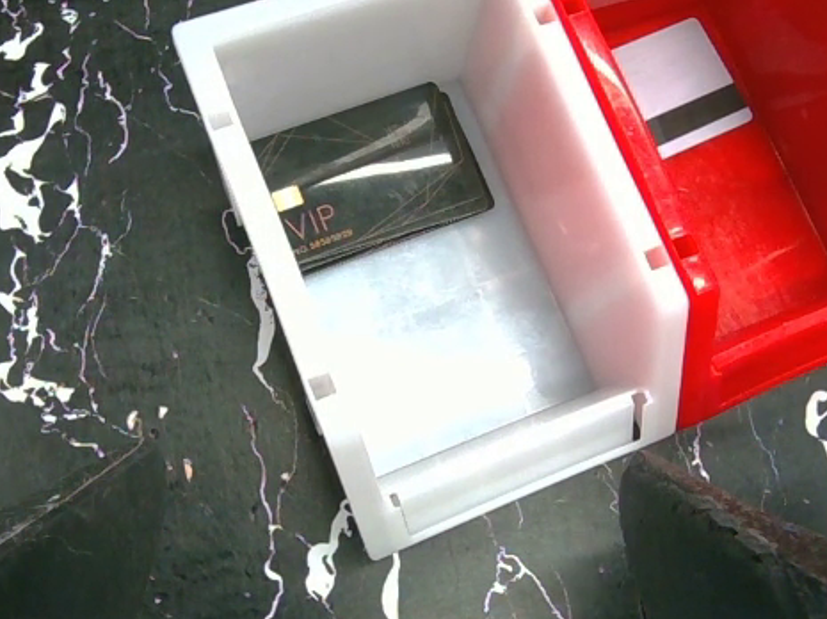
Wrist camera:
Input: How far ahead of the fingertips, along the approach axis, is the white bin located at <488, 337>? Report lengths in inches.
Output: 5.0in more.
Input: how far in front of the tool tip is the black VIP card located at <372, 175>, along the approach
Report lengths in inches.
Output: Approx. 7.0in.
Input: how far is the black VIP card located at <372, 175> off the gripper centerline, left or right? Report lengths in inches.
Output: That's 0.3in left.
